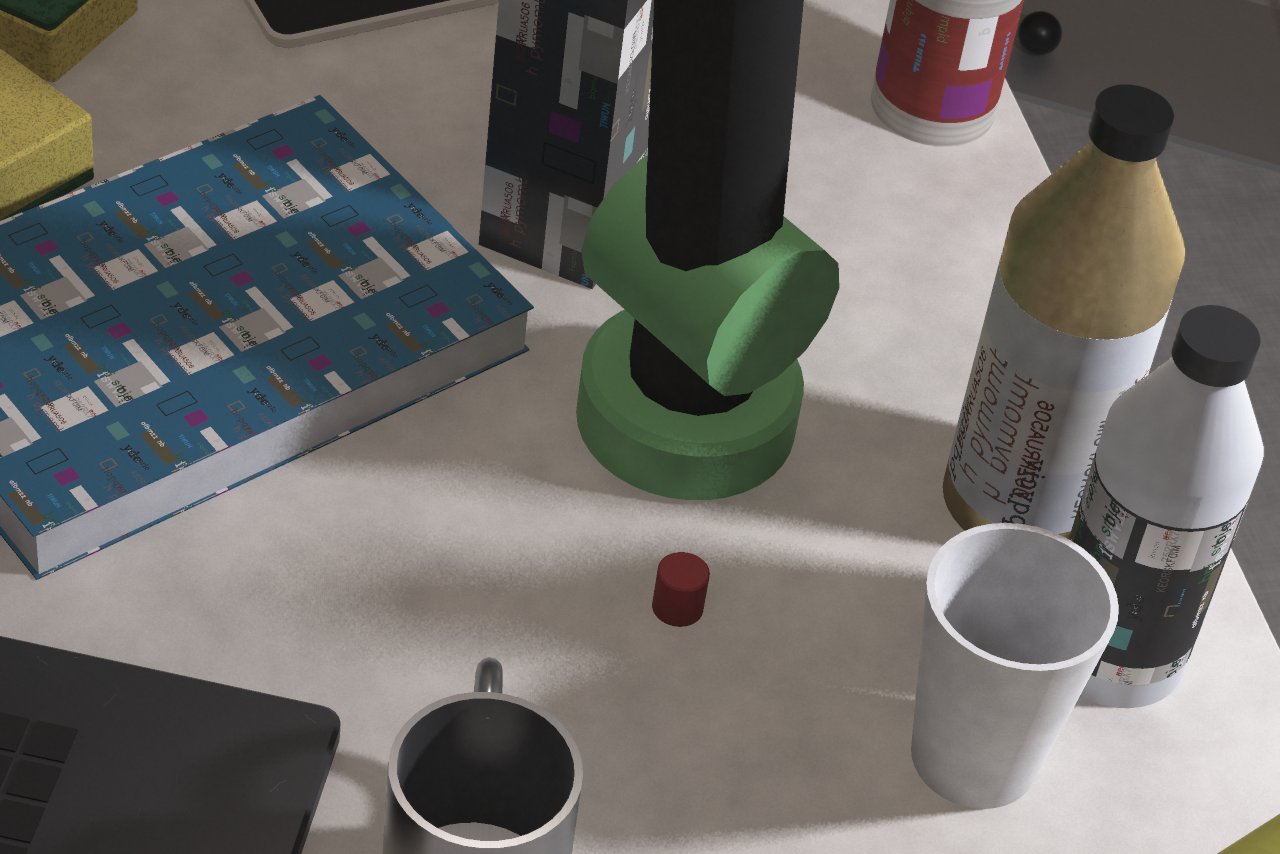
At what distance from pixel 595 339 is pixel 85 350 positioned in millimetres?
215

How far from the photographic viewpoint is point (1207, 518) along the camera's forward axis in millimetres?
1096

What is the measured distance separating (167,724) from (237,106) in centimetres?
38.1

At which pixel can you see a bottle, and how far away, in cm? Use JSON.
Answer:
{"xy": [1170, 501], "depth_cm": 108.9}

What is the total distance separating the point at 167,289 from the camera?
1.250m

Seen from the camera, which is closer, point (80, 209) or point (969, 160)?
point (80, 209)

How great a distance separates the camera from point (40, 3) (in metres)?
1.358

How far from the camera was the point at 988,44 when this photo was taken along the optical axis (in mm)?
1370

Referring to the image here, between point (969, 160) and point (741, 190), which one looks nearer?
point (741, 190)

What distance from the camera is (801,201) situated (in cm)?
137.3

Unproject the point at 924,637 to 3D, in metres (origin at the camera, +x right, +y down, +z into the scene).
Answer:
(0.107, 0.079, 1.092)

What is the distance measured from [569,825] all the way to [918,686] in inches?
6.56

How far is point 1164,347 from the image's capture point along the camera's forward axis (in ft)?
8.424

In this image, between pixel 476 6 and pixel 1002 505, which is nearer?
pixel 1002 505

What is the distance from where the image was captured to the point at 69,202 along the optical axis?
1.282m

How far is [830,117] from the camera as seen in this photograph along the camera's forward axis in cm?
141.8

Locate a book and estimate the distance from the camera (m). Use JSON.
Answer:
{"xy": [223, 326], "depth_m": 1.238}

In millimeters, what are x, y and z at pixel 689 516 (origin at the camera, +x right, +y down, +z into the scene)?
(21, 38, 1225)

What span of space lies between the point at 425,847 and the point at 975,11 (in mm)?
535
